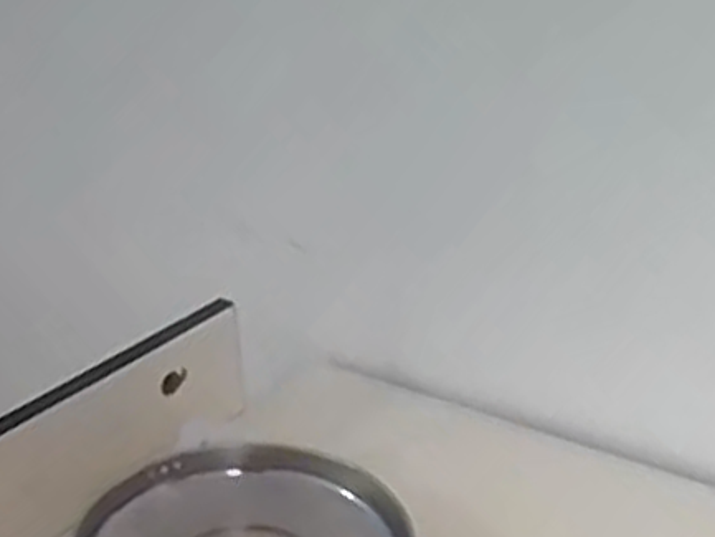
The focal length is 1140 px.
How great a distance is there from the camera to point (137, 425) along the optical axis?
76.8cm

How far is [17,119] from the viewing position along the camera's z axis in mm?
1421

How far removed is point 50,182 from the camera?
4.837 feet

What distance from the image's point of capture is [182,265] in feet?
5.252

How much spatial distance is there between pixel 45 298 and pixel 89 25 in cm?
36.6

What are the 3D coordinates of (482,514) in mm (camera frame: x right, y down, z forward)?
(84, 165, 757)

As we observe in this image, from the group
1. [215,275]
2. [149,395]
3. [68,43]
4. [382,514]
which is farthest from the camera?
[215,275]

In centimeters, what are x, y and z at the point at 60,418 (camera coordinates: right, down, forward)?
(-18.5, 9.4, 72.0)

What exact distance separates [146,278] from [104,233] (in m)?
0.094

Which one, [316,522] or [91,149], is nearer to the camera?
[316,522]

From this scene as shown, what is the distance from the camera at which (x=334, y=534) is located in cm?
68.4

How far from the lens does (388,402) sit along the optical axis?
2.908ft

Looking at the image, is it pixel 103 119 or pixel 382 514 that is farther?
pixel 103 119

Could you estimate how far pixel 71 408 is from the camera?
727mm

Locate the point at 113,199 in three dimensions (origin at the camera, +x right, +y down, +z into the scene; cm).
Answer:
(-31.5, -8.9, 150.5)

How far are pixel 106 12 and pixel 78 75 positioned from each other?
94mm

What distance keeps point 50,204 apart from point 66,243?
6.4 cm

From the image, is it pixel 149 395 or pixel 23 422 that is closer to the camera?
pixel 23 422

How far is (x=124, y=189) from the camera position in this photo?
59.15 inches

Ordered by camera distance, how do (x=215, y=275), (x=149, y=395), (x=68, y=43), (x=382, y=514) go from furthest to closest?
(x=215, y=275)
(x=68, y=43)
(x=149, y=395)
(x=382, y=514)

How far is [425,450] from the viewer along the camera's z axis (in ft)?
2.687

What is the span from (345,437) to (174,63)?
810mm
